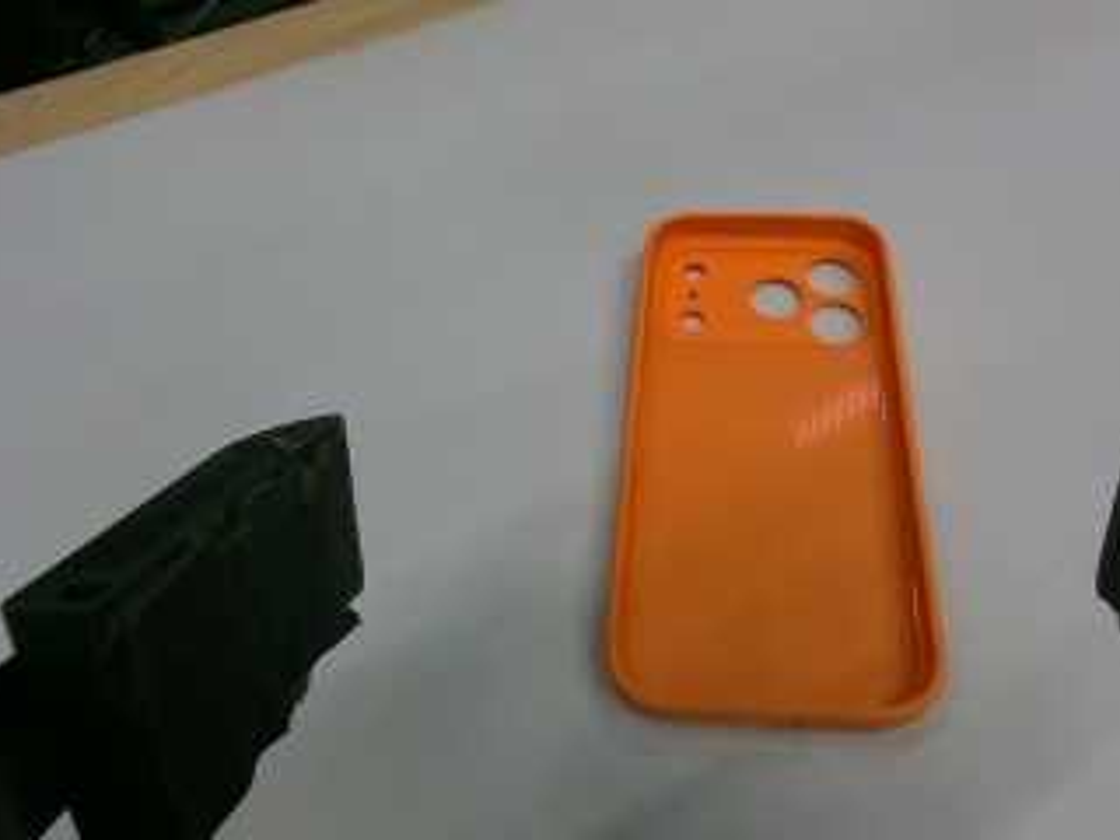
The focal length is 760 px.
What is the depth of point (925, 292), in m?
0.237
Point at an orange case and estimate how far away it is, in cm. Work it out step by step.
Position in the image: (775, 621)
Endpoints: (624, 470), (918, 470)
Size in pixels = 918 − 624 = 294 px
Actual size ≈ 7.6 cm
Distance from the camera = focal length × actual size / size in pixels = 760 × 7.6 / 294 = 19.6 cm
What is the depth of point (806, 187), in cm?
26.8
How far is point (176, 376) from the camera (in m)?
0.229
